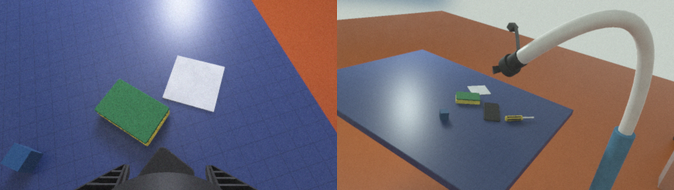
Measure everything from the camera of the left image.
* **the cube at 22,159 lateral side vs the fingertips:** left
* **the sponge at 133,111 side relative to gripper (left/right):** left
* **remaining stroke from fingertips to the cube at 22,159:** 0.124 m
